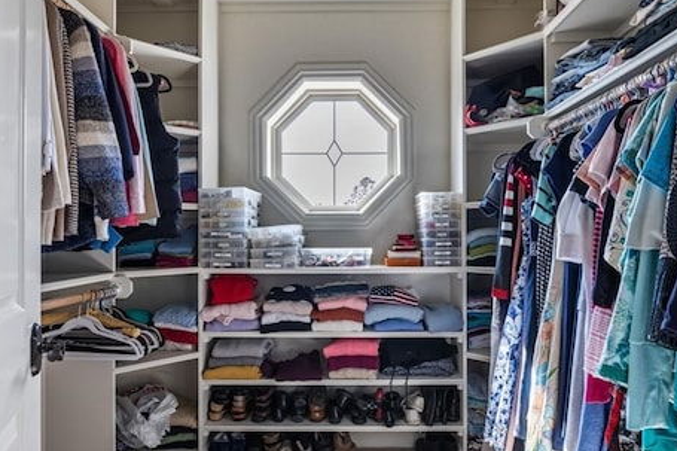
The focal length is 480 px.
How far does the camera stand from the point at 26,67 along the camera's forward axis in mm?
863

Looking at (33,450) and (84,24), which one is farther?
(84,24)

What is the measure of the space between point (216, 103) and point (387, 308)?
136 centimetres

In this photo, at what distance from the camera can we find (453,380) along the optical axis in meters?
2.17

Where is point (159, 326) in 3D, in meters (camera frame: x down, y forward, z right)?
(0.47, 2.20, -0.83)

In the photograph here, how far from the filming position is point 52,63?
47.3 inches

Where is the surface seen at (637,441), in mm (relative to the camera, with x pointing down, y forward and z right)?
(465, 999, 645)

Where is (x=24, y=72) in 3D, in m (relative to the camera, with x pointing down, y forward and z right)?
(-0.27, 0.86, -0.55)

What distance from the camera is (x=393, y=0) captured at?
2.53 metres

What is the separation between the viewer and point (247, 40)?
101 inches

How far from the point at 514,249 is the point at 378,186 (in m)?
1.05

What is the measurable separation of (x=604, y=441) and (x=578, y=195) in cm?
59

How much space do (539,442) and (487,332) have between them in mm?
878

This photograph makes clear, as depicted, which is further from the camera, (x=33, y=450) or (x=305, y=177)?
(x=305, y=177)

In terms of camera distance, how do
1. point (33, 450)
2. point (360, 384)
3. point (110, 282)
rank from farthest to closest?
point (360, 384) > point (110, 282) > point (33, 450)

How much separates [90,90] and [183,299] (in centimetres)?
139

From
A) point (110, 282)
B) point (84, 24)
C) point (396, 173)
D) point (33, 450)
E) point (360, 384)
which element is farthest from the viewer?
point (396, 173)

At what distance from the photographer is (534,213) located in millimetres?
1402

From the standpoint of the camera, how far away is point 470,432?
7.08 feet

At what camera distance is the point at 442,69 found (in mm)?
2572

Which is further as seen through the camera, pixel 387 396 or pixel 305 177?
pixel 305 177

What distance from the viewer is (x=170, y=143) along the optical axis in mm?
1624

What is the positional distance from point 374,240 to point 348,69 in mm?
917
